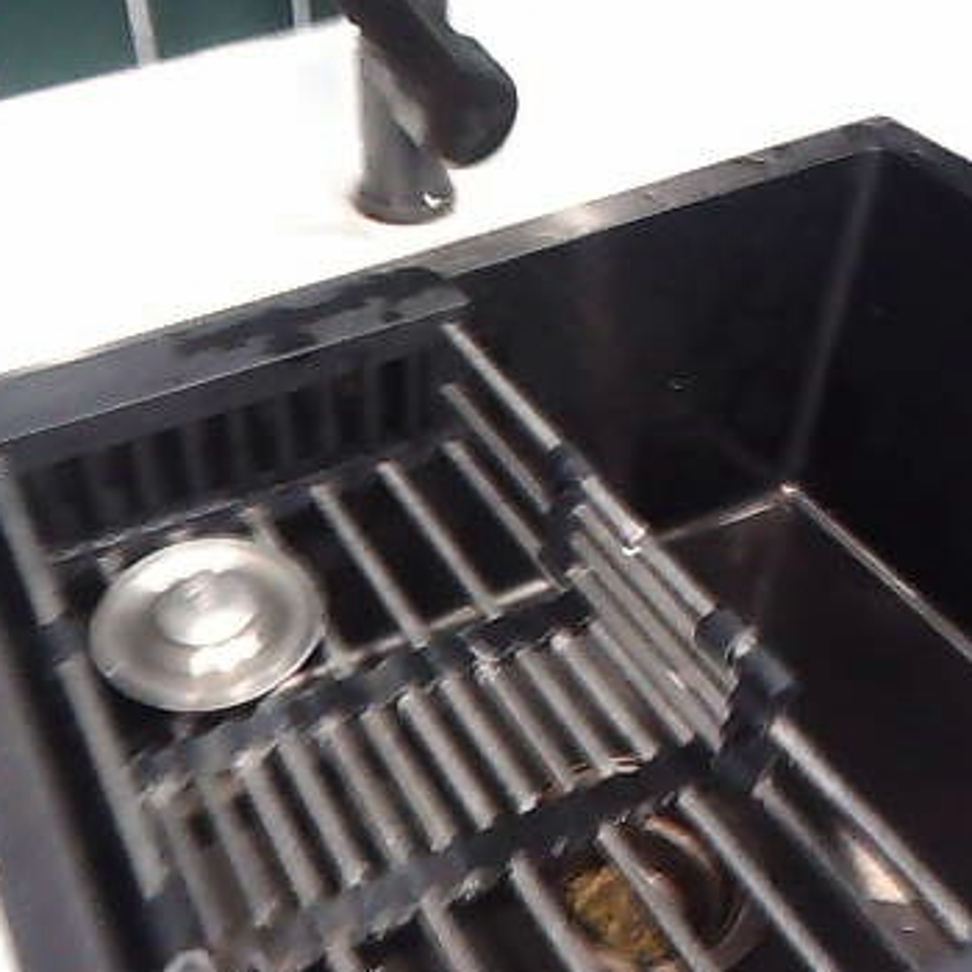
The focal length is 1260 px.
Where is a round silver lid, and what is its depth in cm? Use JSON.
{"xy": [204, 626], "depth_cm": 46.1}
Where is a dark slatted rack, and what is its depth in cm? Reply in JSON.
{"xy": [323, 820], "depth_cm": 41.7}
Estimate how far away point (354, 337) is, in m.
0.498
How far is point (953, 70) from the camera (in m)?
0.652
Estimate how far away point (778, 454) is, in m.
0.693
